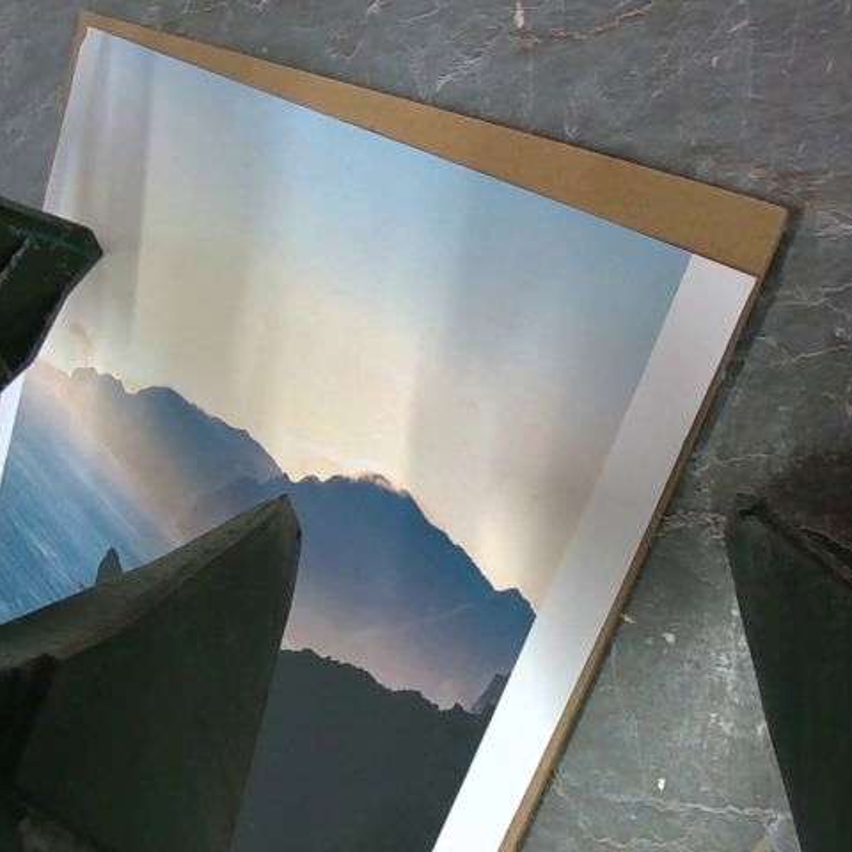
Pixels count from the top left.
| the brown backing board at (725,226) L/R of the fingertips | right |
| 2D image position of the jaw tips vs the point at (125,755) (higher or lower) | higher |
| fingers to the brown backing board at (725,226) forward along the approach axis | 5.3 centimeters |
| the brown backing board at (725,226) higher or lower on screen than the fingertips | higher |
